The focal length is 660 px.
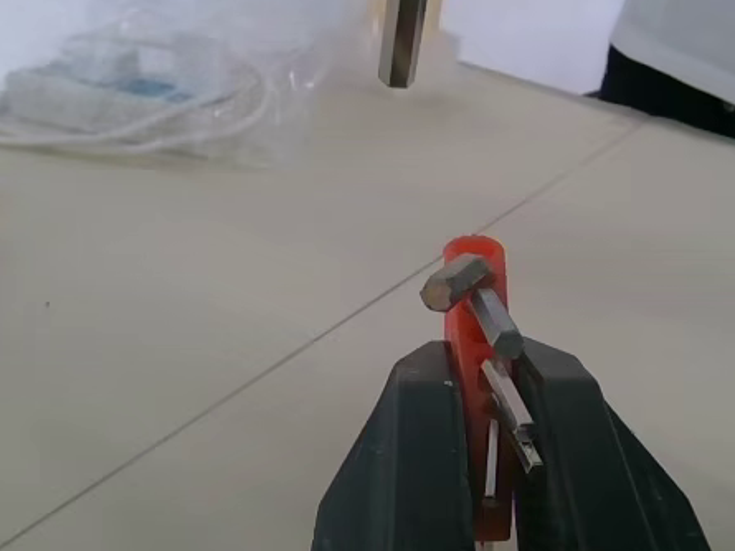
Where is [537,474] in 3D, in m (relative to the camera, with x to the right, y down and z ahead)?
(0.017, 0.020, 0.065)

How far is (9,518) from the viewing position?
0.22m

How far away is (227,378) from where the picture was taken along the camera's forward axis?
0.928 feet

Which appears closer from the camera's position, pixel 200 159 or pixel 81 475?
pixel 81 475

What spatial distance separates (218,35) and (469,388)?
57.5cm

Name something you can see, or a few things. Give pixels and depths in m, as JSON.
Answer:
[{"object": "hex key holder", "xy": [471, 277], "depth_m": 0.085}]

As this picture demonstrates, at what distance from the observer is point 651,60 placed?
71.2 cm

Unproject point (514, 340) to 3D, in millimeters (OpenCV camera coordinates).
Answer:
(18, 8, 79)

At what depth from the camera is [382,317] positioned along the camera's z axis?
1.070ft

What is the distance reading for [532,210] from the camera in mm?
433

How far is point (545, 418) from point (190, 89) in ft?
1.62

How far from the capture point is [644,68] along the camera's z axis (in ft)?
2.41

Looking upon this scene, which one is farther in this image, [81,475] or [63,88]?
[63,88]

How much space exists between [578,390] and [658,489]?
0.046 feet

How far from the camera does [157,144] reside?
0.48 meters

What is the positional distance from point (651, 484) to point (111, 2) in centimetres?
66.2

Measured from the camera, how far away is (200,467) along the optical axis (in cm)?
24.1

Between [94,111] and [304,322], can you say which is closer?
[304,322]
